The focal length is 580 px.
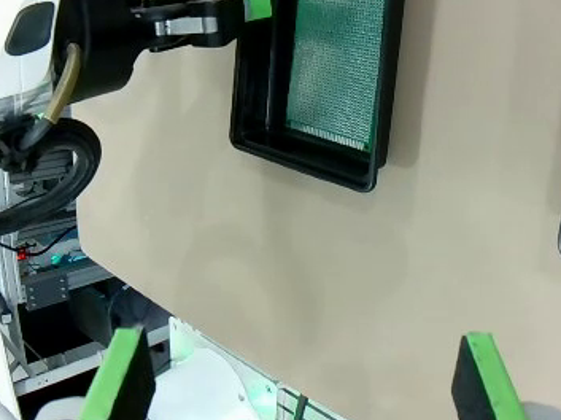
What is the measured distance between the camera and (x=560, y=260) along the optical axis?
0.296 meters

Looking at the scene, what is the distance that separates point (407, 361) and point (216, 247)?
0.212 meters

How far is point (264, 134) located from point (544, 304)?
23.3 cm

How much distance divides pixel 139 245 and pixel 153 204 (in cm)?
6.7

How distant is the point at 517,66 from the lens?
0.957 ft

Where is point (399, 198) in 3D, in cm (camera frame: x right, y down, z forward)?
(7.8, -0.8, 36.7)

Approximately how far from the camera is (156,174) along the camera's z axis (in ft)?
1.868

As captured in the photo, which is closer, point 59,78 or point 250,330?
point 59,78

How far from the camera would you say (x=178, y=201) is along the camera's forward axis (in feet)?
1.801

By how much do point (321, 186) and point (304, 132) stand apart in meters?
0.042

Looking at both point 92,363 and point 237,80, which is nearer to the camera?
point 237,80

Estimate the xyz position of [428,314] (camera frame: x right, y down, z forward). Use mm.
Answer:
(99, 70, 368)

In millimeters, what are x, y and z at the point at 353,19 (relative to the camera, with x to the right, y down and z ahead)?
(48, -126, 361)

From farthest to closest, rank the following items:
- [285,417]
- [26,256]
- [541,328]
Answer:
1. [26,256]
2. [285,417]
3. [541,328]

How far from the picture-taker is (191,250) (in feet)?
1.805

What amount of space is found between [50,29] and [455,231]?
0.847 feet

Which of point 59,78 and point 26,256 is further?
point 26,256

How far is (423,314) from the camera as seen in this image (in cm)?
37.1

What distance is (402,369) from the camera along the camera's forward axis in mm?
392

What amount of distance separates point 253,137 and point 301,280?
0.392ft

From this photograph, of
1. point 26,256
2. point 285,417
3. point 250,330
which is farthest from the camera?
point 26,256

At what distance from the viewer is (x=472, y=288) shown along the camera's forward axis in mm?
340

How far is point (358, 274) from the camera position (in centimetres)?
40.6
